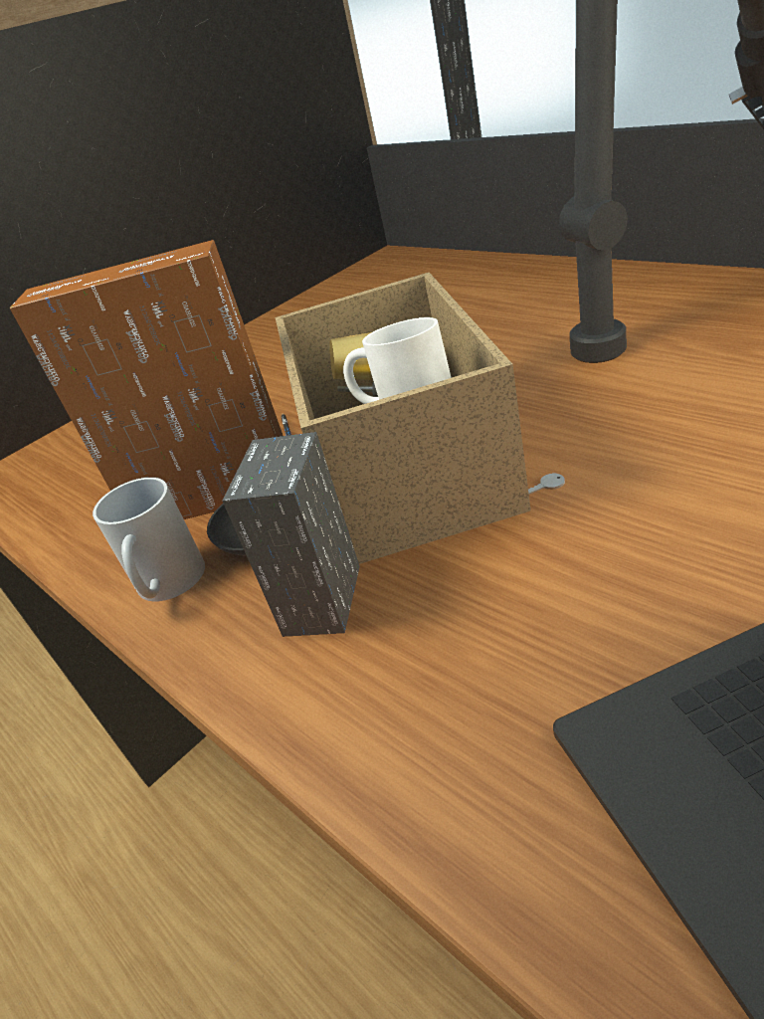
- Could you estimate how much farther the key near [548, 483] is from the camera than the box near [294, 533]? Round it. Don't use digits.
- Eighteen centimetres
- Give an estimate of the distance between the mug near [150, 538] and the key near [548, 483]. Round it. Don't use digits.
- Forty-two centimetres
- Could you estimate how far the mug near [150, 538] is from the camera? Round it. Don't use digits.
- Seventy-two centimetres
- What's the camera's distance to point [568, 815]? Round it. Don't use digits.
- Forty-eight centimetres
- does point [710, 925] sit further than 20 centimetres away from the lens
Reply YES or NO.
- YES
